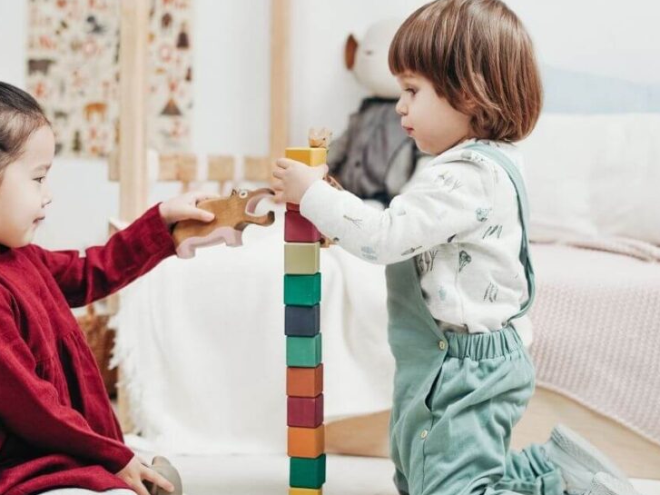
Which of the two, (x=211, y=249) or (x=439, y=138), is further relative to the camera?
(x=211, y=249)

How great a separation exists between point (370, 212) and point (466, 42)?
24 cm

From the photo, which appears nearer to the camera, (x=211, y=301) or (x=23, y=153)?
(x=23, y=153)

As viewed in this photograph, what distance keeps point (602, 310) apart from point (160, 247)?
72cm

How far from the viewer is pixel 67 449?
139 centimetres

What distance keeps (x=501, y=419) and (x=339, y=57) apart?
4.85 feet

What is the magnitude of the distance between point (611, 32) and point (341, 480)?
50.4 inches

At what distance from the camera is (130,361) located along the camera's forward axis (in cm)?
197

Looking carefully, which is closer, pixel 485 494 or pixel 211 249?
pixel 485 494

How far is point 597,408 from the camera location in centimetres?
179

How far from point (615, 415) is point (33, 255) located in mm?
923

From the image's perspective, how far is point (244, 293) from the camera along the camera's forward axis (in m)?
1.95

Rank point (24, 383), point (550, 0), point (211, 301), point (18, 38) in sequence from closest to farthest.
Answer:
point (24, 383)
point (211, 301)
point (550, 0)
point (18, 38)

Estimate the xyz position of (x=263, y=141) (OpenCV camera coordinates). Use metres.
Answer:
(-0.16, -0.26, 2.77)

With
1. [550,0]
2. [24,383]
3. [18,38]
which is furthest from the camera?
[18,38]

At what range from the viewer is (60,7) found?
9.61ft

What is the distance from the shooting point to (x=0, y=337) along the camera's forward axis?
4.39 feet

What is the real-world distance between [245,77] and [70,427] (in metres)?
1.56

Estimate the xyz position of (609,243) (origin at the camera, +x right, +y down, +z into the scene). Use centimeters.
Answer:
(51, -1, 208)

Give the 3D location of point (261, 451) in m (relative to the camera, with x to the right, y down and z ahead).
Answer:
(-0.12, 0.35, 1.91)

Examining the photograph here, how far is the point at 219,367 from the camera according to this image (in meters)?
1.95

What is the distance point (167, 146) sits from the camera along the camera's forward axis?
282cm

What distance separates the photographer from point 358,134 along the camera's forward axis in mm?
2533
